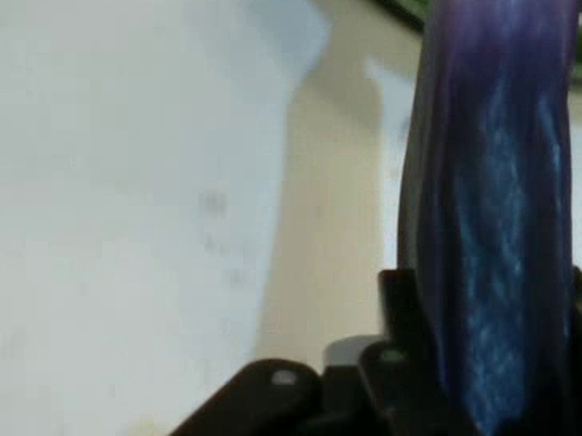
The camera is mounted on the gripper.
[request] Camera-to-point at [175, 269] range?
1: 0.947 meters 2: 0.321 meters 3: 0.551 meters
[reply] 2
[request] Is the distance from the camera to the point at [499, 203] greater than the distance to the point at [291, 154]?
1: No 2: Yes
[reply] 1
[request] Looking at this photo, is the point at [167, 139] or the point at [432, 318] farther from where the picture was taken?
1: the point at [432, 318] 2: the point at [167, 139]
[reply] 2
